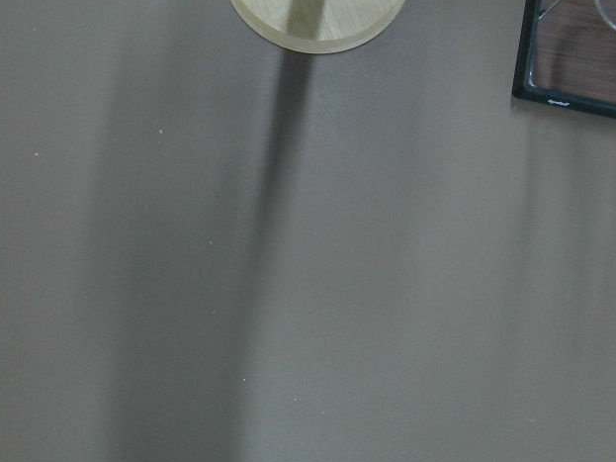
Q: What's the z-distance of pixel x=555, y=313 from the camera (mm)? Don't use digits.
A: Three hundred fifty millimetres
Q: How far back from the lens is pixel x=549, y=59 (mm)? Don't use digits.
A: Three hundred sixty-one millimetres
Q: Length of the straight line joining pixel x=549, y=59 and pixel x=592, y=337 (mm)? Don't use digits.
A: Two hundred twenty millimetres
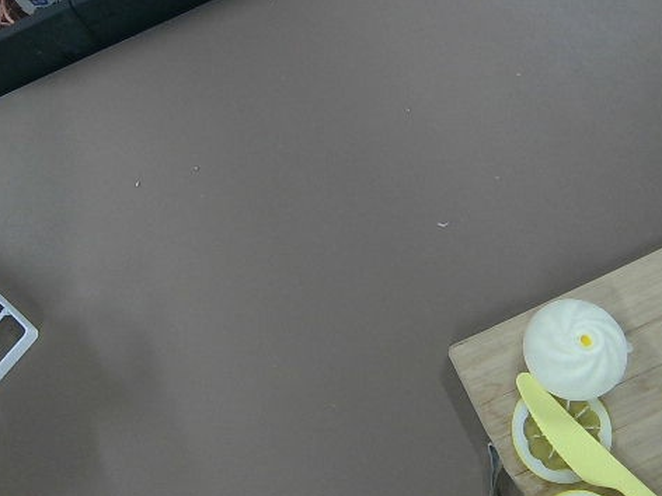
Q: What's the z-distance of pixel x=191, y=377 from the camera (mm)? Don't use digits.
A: Four hundred fifty millimetres
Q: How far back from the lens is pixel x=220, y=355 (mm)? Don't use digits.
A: Four hundred fifty-two millimetres
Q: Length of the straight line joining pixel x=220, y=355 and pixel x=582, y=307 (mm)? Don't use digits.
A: Two hundred thirty-seven millimetres
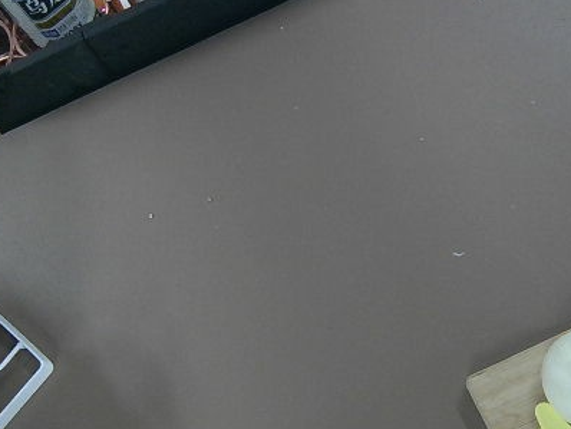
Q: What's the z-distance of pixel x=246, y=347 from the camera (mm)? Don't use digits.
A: Four hundred sixty-three millimetres
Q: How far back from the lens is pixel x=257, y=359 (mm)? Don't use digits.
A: Four hundred fifty-eight millimetres
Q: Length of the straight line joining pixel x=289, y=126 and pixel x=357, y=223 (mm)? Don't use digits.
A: Ninety-eight millimetres
